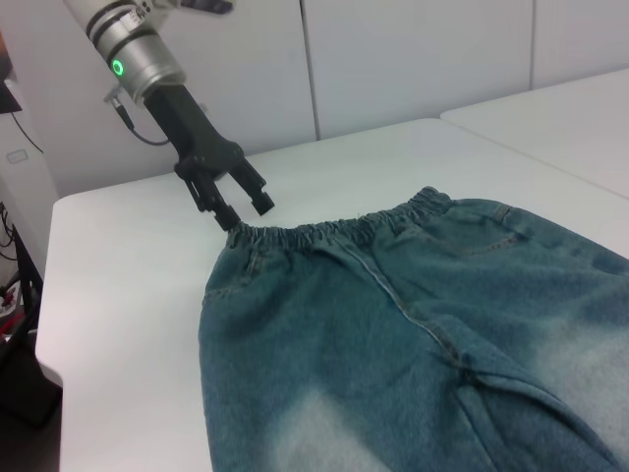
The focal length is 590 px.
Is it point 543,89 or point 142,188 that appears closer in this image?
point 142,188

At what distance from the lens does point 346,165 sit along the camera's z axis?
0.826 metres

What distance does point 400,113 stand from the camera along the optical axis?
3.222 ft

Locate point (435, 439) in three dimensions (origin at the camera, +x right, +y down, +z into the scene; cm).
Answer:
(6.9, 12.2, 36.2)

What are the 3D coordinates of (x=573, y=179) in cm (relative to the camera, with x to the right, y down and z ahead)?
(28.8, -6.6, 68.4)

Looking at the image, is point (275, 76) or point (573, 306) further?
point (275, 76)

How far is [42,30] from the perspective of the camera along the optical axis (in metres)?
0.781

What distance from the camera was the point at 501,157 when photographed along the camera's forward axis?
0.776 meters

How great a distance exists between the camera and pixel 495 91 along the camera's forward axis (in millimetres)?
1020

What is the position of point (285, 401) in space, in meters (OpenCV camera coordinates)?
(-0.024, 0.112, 0.409)

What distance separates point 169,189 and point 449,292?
477 millimetres

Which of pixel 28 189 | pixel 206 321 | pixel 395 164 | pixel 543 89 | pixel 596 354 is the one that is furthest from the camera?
pixel 28 189

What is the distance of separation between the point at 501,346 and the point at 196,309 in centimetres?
26.9

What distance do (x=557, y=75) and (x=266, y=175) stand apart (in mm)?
565

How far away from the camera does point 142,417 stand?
0.424 m

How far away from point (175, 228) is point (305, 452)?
40.7cm

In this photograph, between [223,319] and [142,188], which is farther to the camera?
[142,188]

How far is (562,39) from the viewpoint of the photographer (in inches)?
39.99

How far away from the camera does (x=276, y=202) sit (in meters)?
0.742

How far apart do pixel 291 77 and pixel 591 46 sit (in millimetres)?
536

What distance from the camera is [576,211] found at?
61.3 cm

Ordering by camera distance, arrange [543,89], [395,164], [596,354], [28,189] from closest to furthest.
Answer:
1. [596,354]
2. [395,164]
3. [543,89]
4. [28,189]

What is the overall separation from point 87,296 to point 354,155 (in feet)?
1.394
